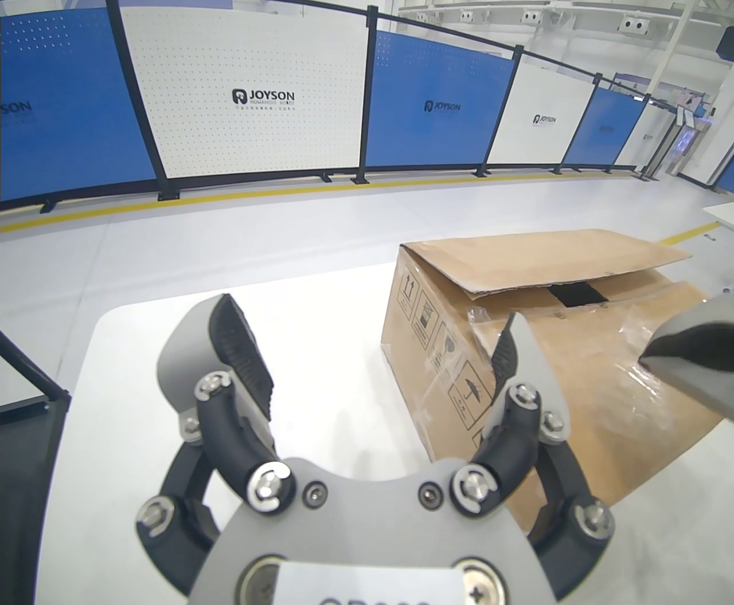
<question>Estimate depth: the surface at (x=126, y=399). (in meters) Round it. Leave out the unit.</question>
<answer>0.3</answer>
<question>Say the depth of the surface at (x=82, y=137). (in meters) Round it. Leave out the unit.</question>
<answer>1.4</answer>
<question>Estimate the distance from the camera to the surface at (x=489, y=101). (in meters) Round it. Leave out the unit.</question>
<answer>2.5</answer>
<question>Which one is closer to the lens, the surface at (x=333, y=126) or the surface at (x=203, y=50), in this image?</question>
<answer>surface at (x=203, y=50)</answer>
